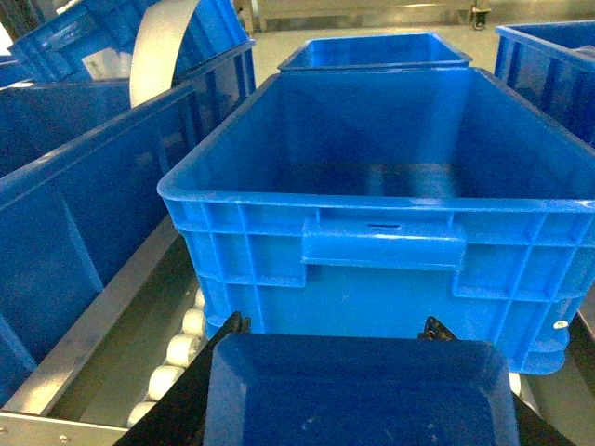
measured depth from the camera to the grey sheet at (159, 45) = 541 millimeters
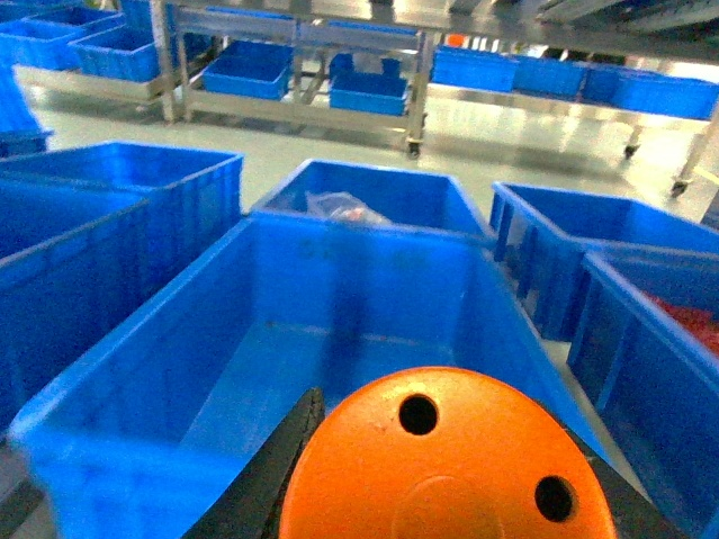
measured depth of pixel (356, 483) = 60 millimeters
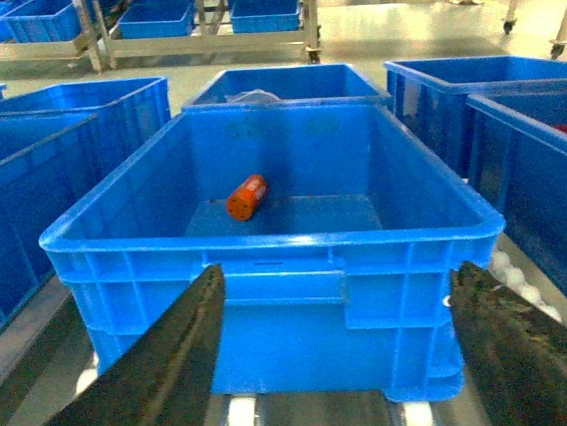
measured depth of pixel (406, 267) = 265 millimeters
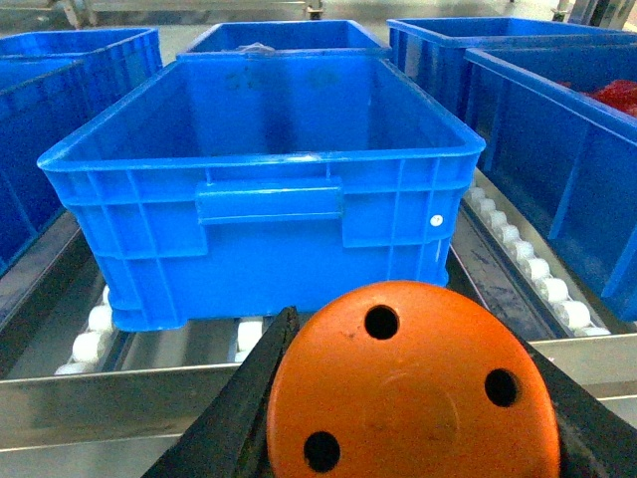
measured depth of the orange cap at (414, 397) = 62 millimeters
